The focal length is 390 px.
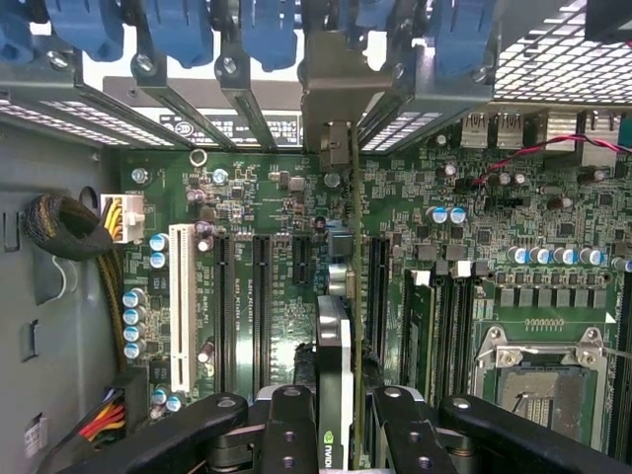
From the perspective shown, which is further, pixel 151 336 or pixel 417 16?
pixel 151 336

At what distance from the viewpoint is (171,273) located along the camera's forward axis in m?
0.20

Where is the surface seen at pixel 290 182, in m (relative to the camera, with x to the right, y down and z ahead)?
(-0.013, -0.031, 0.203)

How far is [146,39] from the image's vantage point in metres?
0.09

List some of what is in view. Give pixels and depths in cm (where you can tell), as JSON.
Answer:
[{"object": "board", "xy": [258, 257], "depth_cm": 20.6}, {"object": "gpu", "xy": [336, 360]}]

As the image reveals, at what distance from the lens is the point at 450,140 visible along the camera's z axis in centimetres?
19.8

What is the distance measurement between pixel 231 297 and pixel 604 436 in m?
0.23

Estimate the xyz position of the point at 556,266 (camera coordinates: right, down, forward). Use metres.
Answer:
(0.133, 0.014, 0.212)

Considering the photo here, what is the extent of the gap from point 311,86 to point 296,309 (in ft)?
0.45

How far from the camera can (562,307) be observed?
214 millimetres

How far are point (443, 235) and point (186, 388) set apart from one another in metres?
0.16

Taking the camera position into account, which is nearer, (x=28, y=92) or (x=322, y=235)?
(x=28, y=92)

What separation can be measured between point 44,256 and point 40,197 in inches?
1.00

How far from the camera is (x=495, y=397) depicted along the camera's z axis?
21.7 centimetres

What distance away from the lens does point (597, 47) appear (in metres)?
0.11

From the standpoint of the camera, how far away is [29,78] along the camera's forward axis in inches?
3.62

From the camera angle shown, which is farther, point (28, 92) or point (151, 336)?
point (151, 336)

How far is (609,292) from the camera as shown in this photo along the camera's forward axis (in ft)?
0.70
